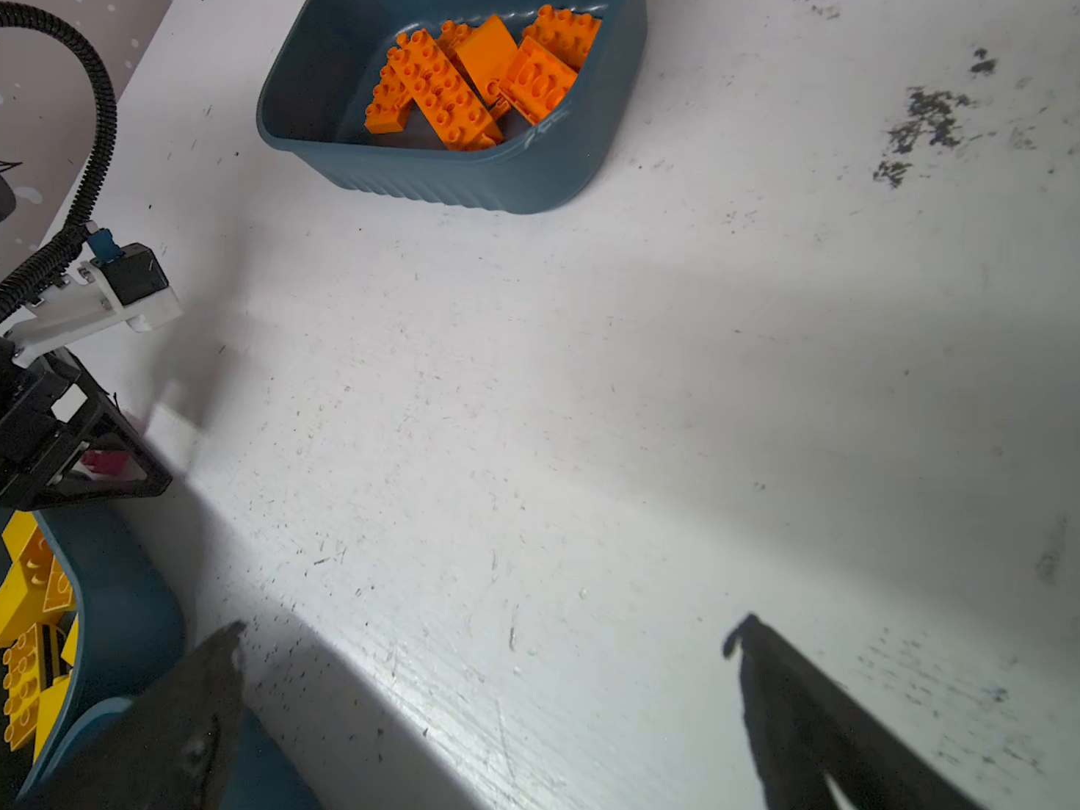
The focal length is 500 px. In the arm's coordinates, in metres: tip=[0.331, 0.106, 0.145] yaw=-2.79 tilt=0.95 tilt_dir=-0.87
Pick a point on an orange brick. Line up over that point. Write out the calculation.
Orange brick: at (537, 78)
Going straight down, the gripper lands at: (629, 618)
Error right in the picture ≈ -0.013 m
Error up in the picture ≈ 0.256 m
Picture right, in the arm's axes = (cos(yaw), sin(yaw)) = (cos(-2.79), sin(-2.79)) = (-0.939, -0.344)
Picture up, in the arm's axes = (-sin(yaw), cos(yaw)) = (0.344, -0.939)
Move = error right × picture right + error up × picture up = -0.013 × (-0.939, -0.344) + 0.256 × (0.344, -0.939) = (0.100, -0.236) m
New position = tip + move = (0.331, 0.106) + (0.100, -0.236) = (0.431, -0.130) m
Distance to move = √(0.100² + (-0.236)²) = 0.256 m
Already lined up (within 0.02 m)? 0.256 ≥ 0.02, so no
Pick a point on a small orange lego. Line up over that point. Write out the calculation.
Small orange lego: at (464, 125)
Going straight down, the gripper lands at: (629, 618)
Error right in the picture ≈ -0.062 m
Error up in the picture ≈ 0.254 m
Picture right, in the arm's axes = (cos(yaw), sin(yaw)) = (cos(-2.79), sin(-2.79)) = (-0.939, -0.344)
Picture up, in the arm's axes = (-sin(yaw), cos(yaw)) = (0.344, -0.939)
Move = error right × picture right + error up × picture up = -0.062 × (-0.939, -0.344) + 0.254 × (0.344, -0.939) = (0.146, -0.217) m
New position = tip + move = (0.331, 0.106) + (0.146, -0.217) = (0.477, -0.111) m
Distance to move = √(0.146² + (-0.217)²) = 0.262 m
Already lined up (within 0.02 m)? 0.262 ≥ 0.02, so no
